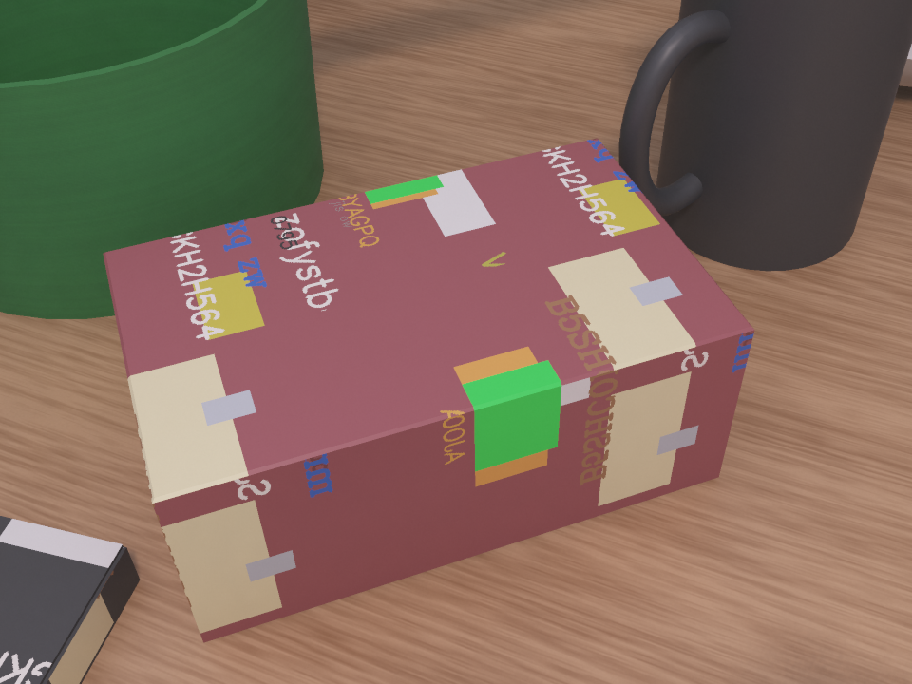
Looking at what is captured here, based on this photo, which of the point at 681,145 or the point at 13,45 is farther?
the point at 13,45

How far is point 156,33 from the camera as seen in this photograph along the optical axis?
477mm

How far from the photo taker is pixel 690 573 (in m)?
0.299

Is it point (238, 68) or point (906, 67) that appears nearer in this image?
point (238, 68)

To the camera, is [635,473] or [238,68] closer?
[635,473]

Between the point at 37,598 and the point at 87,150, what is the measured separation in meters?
0.137

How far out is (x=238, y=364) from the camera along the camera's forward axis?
0.272m

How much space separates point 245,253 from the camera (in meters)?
0.303

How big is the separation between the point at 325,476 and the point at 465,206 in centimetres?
10.0

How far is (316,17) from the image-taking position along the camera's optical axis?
0.533 metres

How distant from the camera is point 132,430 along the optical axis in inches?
13.42

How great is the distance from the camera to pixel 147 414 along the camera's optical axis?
0.260 m

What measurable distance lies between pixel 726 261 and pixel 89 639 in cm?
25.0

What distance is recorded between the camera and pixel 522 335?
27.7 cm

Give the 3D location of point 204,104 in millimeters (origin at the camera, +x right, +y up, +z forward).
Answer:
(-81, 76, 341)

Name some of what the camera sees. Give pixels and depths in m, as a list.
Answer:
- mug (767,123): 0.348 m

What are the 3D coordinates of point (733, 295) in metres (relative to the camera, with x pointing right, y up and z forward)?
(0.099, 0.016, 0.380)

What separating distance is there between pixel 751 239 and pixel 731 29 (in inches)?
3.12
